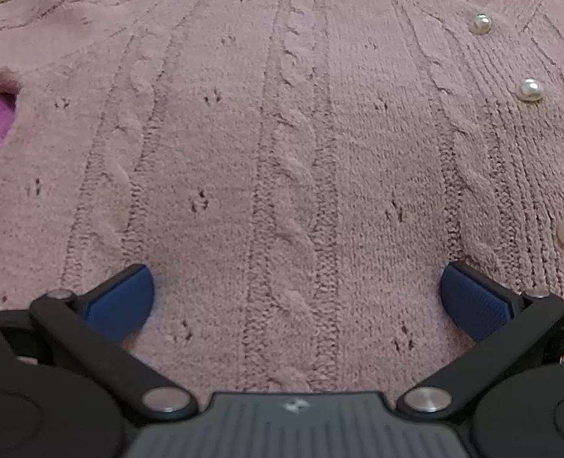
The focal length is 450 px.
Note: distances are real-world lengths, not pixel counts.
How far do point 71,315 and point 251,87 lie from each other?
0.442 feet

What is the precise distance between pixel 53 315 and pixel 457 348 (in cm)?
11.1

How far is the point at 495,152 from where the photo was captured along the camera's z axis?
15.8 centimetres

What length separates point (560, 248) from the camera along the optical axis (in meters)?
0.135

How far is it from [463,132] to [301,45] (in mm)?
94

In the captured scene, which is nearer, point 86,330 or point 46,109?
point 86,330

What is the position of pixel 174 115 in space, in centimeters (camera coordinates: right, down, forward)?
(-4.6, -4.7, 18.2)

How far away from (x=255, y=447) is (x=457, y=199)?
0.123 metres

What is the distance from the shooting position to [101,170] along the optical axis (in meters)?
0.169

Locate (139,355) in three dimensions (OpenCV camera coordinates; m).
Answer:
(-0.044, 0.040, 0.132)

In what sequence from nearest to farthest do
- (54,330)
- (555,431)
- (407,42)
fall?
(555,431) → (54,330) → (407,42)

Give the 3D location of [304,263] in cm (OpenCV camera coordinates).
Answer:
(0.7, 1.1, 14.6)

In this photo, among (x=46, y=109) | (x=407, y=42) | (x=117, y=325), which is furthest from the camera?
(x=407, y=42)

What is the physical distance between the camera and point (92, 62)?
0.679 ft

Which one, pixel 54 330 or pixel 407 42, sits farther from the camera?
pixel 407 42

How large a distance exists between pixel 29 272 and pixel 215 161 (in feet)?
0.270

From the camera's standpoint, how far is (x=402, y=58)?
0.655 feet

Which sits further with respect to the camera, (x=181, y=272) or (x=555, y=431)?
(x=181, y=272)

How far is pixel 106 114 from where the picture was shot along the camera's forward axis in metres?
0.186

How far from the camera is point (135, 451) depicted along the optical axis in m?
0.053

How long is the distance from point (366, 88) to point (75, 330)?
0.153 metres

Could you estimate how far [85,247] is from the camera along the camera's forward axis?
15.0 cm

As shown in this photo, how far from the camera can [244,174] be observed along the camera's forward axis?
16.4 centimetres
